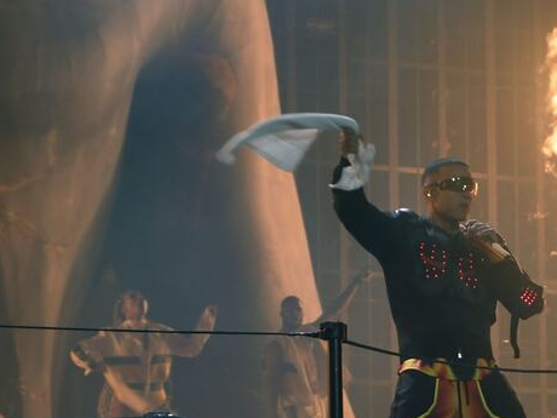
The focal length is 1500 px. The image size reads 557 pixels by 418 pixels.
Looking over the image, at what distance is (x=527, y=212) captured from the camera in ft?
51.7

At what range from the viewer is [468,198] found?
7.51 meters

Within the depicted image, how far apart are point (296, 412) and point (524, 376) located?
2.86 m

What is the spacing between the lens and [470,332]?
720 cm

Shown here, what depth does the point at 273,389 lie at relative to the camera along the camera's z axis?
13967mm

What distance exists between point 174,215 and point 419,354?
7.09 meters

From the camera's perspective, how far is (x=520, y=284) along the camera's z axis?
7417 millimetres

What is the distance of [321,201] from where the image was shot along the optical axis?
14847 mm

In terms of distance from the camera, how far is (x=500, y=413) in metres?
7.05

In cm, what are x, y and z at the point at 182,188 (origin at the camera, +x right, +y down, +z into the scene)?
(-90, -19, 1404)

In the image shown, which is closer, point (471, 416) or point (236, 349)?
point (471, 416)

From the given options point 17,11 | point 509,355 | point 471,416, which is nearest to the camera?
point 471,416

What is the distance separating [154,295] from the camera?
1376 centimetres

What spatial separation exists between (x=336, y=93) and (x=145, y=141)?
2.17 meters

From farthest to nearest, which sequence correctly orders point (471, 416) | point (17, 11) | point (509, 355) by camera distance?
point (509, 355), point (17, 11), point (471, 416)

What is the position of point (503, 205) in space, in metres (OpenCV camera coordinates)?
(2.35, -0.04, 15.64)

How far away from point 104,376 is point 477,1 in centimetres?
563

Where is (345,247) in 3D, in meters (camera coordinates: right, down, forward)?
(0.67, 0.39, 14.97)

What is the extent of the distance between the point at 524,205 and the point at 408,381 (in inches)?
352

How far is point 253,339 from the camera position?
14.2m

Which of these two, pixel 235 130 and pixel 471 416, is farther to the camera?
pixel 235 130

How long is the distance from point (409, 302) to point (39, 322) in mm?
6292

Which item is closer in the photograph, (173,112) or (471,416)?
(471,416)
